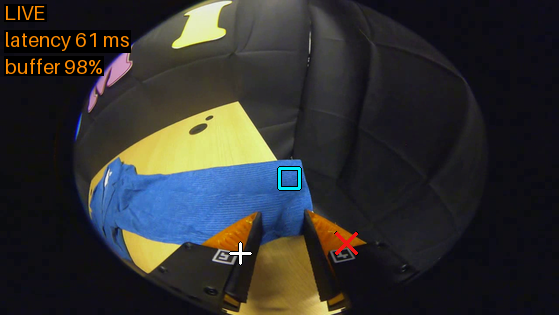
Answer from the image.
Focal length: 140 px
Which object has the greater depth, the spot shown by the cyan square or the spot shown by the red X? the spot shown by the cyan square
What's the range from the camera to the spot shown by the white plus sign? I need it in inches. 2.7 in
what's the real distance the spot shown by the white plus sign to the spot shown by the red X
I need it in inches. 2.9 in
